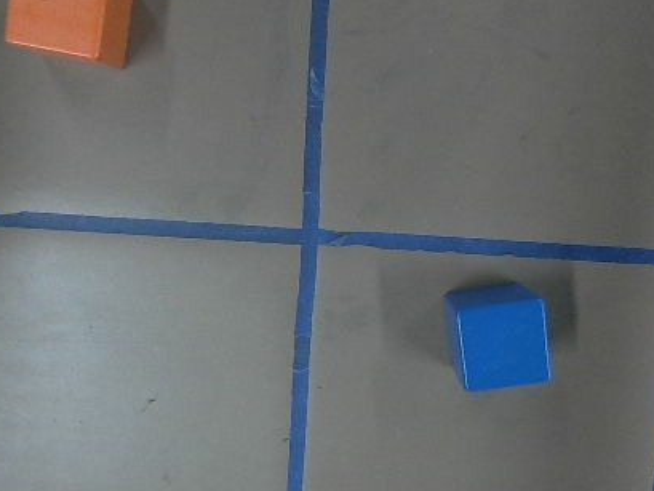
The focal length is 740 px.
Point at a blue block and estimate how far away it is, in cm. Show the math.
Pixel: (499, 346)
Edges: (491, 288), (505, 386)
Apparent size = √((505 - 491)² + (386 - 288)²) = 99 px
Physical size ≈ 5.8 cm
Distance = focal length × physical size / apparent size = 740 × 5.8 / 99 = 43.4 cm
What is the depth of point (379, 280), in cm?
45.4
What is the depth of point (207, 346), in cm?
46.0
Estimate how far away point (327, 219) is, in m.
0.447
